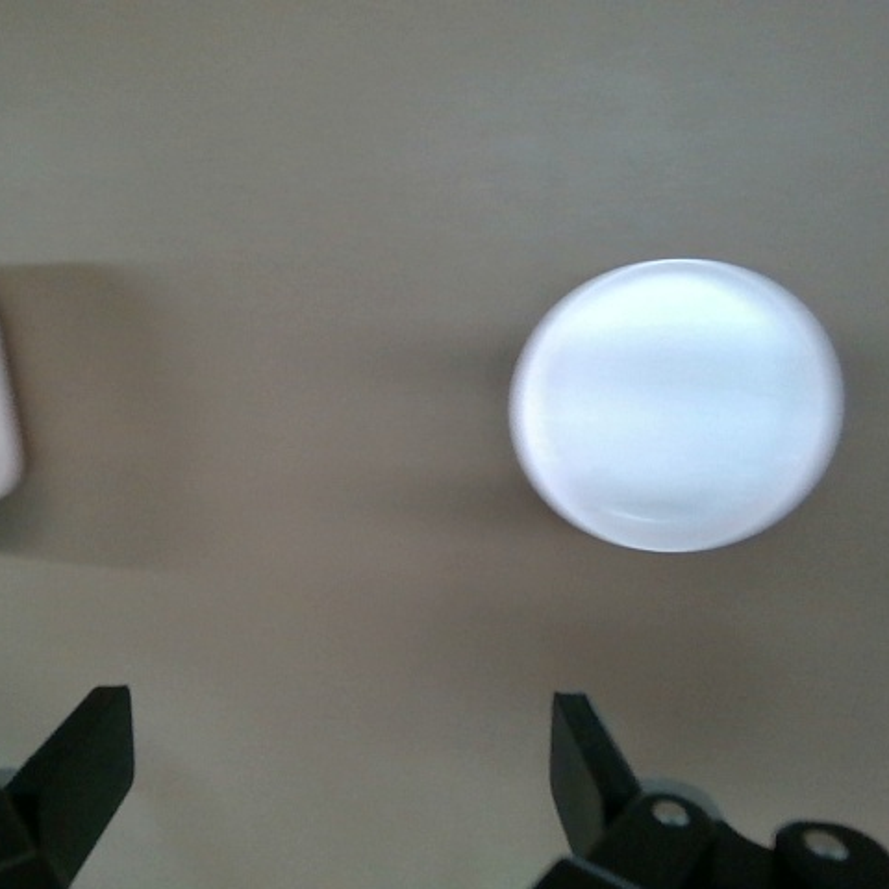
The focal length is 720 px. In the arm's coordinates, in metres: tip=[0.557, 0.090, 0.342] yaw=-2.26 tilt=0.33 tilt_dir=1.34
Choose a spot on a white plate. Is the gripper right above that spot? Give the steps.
White plate: pixel (676, 393)
Where the gripper would land: (524, 411)
Error right in the picture: about 0.094 m
Error up in the picture: about 0.014 m
Picture right, in the arm's axes = (cos(yaw), sin(yaw)) = (cos(-2.26), sin(-2.26)) = (-0.636, -0.772)
Picture up, in the arm's axes = (-sin(yaw), cos(yaw)) = (0.772, -0.636)
Move = error right * picture right + error up * picture up = 0.094 * (-0.636, -0.772) + 0.014 * (0.772, -0.636) = (-0.049, -0.081) m
Goal = tip + move = (0.557, 0.090) + (-0.049, -0.081) = (0.508, 0.009) m
Distance to move = sqrt((-0.049)^2 + (-0.081)^2) = 0.095 m
Lined up (within 0.02 m)? 0.095 >= 0.02, so no
